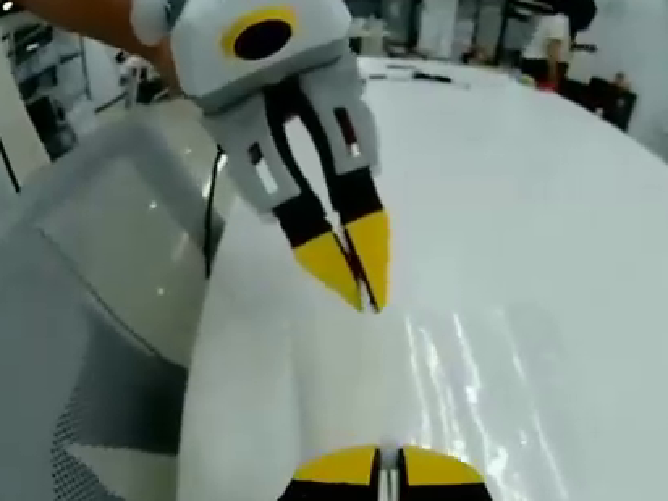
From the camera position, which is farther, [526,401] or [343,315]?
[343,315]

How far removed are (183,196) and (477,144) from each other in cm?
49.0

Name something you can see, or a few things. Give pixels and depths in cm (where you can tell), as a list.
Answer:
- bag (424,370): 22.5 cm
- chair (44,401)

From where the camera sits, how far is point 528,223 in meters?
0.366

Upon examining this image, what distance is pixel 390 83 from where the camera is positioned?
942mm

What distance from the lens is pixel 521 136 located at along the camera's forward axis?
2.040 ft

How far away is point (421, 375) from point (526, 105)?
3.295 ft

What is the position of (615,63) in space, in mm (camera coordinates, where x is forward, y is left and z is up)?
(1517, -1876, 1397)

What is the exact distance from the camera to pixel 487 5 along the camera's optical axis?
11.252 ft

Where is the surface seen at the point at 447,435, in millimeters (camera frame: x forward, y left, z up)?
(186, -69, -118)

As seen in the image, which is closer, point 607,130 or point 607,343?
point 607,343

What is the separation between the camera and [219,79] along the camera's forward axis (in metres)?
0.127

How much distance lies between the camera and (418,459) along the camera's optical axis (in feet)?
0.300

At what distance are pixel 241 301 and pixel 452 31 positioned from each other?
5.014m

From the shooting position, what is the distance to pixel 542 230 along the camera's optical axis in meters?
0.356

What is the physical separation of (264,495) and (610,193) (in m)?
0.649

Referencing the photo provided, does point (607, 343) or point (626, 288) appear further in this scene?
point (626, 288)

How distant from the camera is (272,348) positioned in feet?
0.804
